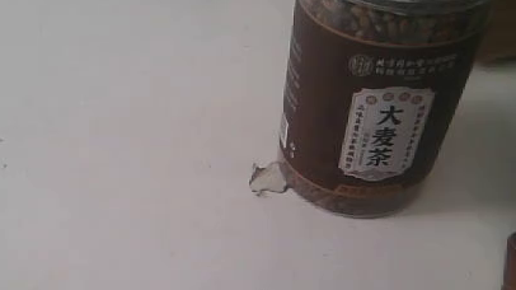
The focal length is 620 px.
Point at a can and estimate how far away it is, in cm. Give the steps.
Position in the image: (375, 87)
Edge pixels: (289, 45), (466, 81)
Span in pixels = √((466 − 289)² + (81 − 45)²) = 181 px
True span ≈ 7.0 cm
Depth = focal length × true span / span in pixels = 620 × 7.0 / 181 = 24.0 cm
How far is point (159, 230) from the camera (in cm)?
29.1
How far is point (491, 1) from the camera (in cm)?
21.9
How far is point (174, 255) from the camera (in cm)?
28.1
